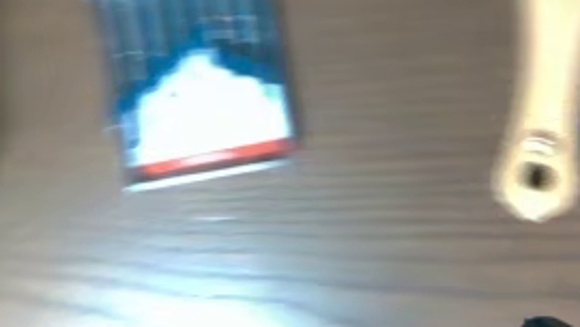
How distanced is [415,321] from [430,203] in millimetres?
48

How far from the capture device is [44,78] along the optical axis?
0.304 metres

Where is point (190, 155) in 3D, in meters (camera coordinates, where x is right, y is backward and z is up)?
(-0.044, -0.299, 0.003)

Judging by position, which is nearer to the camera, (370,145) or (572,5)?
(572,5)

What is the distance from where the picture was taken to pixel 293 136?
11.57 inches

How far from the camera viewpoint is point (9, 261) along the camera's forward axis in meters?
0.313

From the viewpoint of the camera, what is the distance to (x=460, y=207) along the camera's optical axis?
29.0 cm

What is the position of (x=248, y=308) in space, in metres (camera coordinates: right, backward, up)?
(-0.019, -0.303, -0.062)

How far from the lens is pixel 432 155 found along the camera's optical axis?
28.9 cm

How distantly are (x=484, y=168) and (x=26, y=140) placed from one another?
196 millimetres

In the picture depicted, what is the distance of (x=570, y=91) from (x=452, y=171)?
0.051 metres

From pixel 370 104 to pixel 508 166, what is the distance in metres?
0.057

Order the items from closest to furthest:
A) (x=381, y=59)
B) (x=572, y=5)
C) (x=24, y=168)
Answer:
(x=572, y=5) < (x=381, y=59) < (x=24, y=168)

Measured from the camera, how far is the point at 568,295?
0.288 metres

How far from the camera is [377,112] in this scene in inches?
11.42

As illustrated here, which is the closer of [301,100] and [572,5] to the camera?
[572,5]

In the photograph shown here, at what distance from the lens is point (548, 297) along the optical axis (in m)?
0.289

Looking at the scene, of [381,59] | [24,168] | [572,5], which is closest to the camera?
[572,5]

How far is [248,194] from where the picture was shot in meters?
0.298

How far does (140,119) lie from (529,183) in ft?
0.518

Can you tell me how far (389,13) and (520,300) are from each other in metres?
0.122

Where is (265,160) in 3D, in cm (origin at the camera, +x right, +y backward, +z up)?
(-1.1, -29.6, 0.2)
